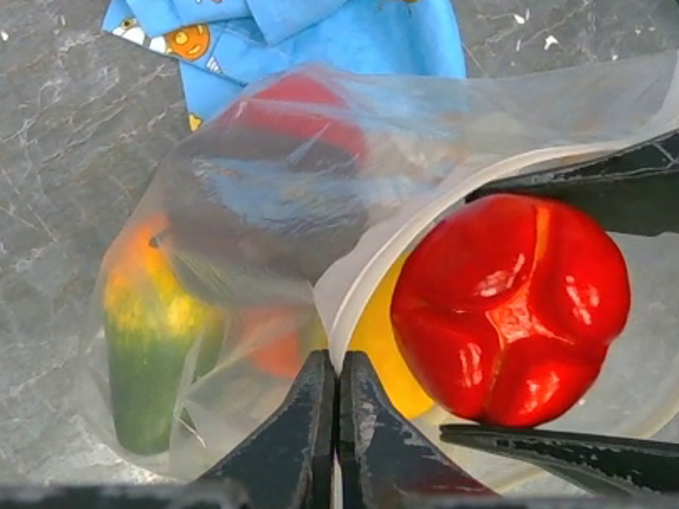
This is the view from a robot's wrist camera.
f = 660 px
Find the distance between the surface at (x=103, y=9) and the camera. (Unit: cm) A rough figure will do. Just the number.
38
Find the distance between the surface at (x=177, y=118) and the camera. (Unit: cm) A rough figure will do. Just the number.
38
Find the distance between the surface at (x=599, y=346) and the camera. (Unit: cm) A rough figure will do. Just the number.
16
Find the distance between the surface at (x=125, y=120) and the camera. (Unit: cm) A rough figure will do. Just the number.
38
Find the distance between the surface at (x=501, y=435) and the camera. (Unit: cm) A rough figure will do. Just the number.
17
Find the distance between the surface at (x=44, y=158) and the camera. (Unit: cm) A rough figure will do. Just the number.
37
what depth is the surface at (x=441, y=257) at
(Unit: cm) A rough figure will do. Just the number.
17
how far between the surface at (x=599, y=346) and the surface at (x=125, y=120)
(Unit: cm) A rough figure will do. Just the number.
30
